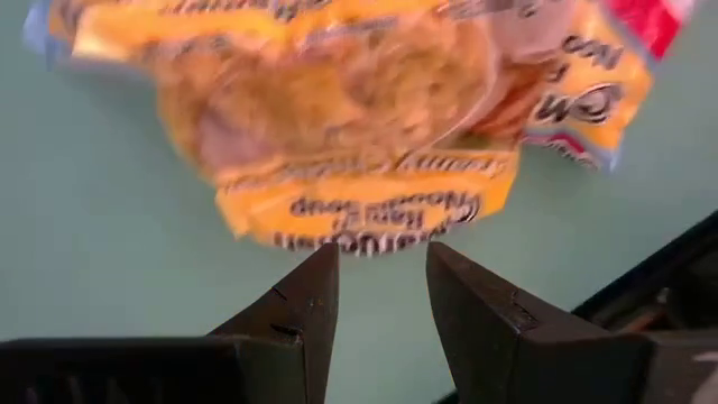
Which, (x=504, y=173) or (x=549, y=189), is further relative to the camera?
(x=549, y=189)

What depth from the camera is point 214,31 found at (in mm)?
103

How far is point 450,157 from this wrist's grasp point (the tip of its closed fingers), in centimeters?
4.4

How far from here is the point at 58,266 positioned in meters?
0.209

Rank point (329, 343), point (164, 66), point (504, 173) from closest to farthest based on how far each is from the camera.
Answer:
1. point (329, 343)
2. point (164, 66)
3. point (504, 173)

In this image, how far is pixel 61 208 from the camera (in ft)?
0.643

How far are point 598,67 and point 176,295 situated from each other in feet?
0.779

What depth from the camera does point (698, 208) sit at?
0.196 metres

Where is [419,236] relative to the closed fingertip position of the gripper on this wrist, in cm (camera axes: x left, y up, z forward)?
(-1.4, 0.5, 3.9)

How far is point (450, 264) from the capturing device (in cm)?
8.8

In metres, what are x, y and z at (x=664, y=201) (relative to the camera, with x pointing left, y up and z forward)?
(-0.165, 0.001, 0.194)

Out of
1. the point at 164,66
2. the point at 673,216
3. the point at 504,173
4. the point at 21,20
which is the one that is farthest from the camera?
the point at 673,216

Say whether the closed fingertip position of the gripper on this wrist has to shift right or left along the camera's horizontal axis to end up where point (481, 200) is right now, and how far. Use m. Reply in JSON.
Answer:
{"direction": "right", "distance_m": 0.037}

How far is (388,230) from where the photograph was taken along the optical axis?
145 mm

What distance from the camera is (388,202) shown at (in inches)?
5.37

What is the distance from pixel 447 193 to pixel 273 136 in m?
0.066

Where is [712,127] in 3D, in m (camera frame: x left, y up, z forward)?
(-0.177, 0.038, 0.180)

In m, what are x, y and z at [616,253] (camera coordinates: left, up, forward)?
(-0.148, -0.029, 0.207)

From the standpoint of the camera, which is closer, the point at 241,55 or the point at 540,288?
the point at 241,55

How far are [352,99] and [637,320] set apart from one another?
0.214 m

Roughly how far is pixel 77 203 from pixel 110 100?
6.2cm

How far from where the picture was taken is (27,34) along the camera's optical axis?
164 mm

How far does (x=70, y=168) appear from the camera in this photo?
188 millimetres

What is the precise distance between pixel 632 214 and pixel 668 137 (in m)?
0.043

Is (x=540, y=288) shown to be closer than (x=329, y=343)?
No

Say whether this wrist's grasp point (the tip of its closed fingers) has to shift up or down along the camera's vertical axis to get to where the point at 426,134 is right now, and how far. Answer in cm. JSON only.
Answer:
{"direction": "up", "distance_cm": 4.1}

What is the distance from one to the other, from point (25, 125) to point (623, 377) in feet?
0.809
